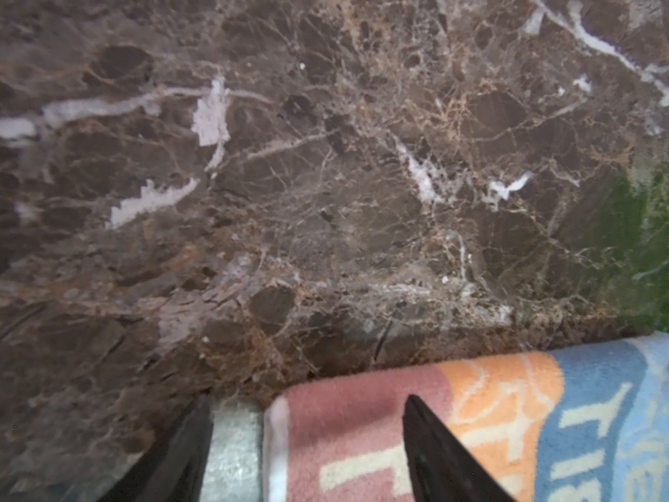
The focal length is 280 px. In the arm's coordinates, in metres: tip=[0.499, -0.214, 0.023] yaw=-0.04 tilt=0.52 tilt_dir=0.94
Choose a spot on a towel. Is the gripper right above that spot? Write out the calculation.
Towel: at (573, 422)
Where the gripper would land: (299, 408)
Offset right in the image ≈ 0.143 m
Offset up in the image ≈ -0.032 m
Image right, in the arm's axes = (cos(yaw), sin(yaw)) = (cos(-0.04), sin(-0.04)) = (0.999, -0.040)
Image up, in the arm's axes = (-sin(yaw), cos(yaw)) = (0.040, 0.999)
Move = offset right × image right + offset up × image up = 0.143 × (0.999, -0.040) + (-0.032) × (0.040, 0.999) = (0.142, -0.038) m
Goal = tip + move = (0.499, -0.214) + (0.142, -0.038) = (0.641, -0.252) m
Distance to move = √(0.142² + (-0.038)²) = 0.147 m
Lined up (within 0.02 m)? 0.147 ≥ 0.02, so no
